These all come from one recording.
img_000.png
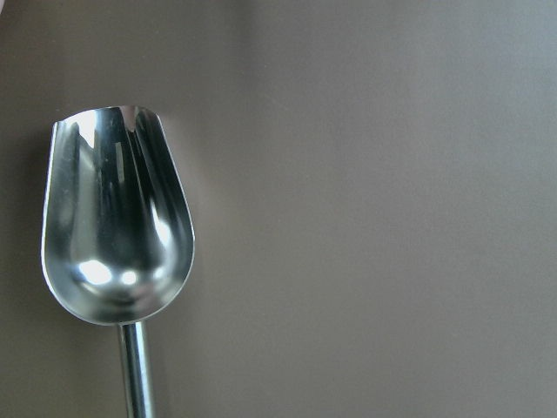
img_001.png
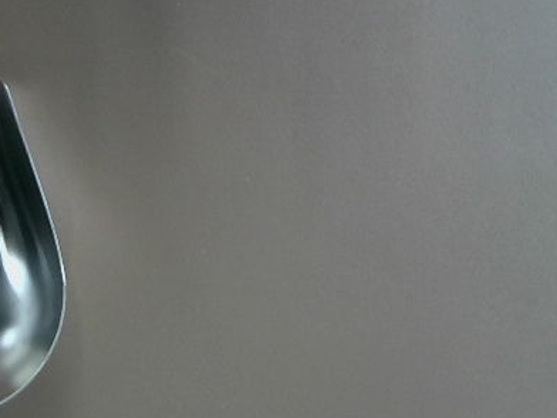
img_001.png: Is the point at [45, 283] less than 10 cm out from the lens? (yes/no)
no
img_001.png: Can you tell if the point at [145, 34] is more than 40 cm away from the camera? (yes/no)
no
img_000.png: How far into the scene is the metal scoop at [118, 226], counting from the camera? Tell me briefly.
Estimated at 27 cm.
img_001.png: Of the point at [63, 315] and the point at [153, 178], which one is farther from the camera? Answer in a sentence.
The more distant is the point at [153, 178].
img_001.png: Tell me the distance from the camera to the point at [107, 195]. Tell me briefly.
29 cm from the camera.
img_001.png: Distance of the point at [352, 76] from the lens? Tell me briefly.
31 cm or so.
